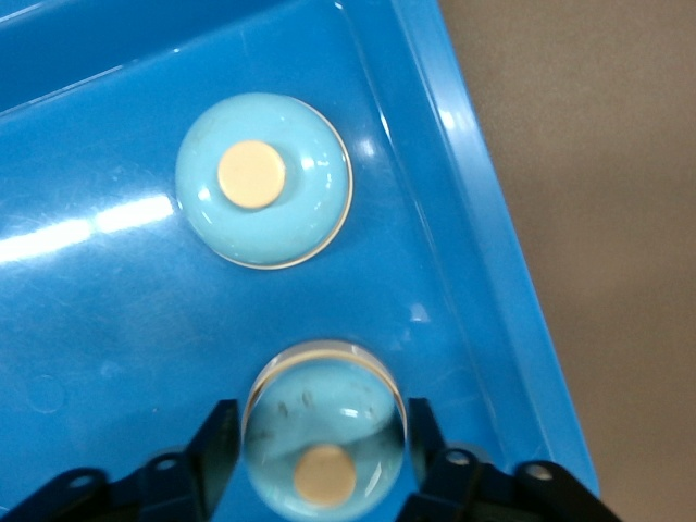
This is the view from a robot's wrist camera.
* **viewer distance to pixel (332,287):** 170 mm
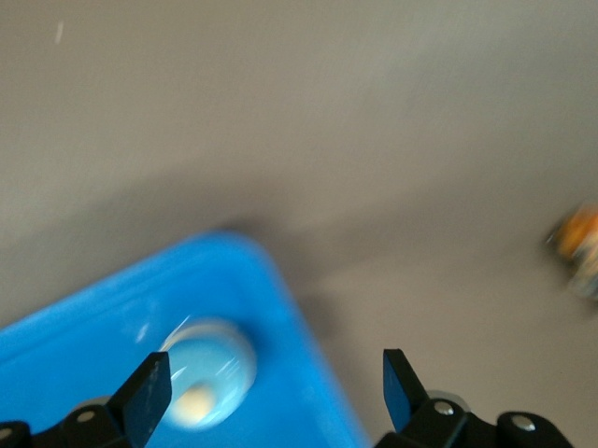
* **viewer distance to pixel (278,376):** 252 mm
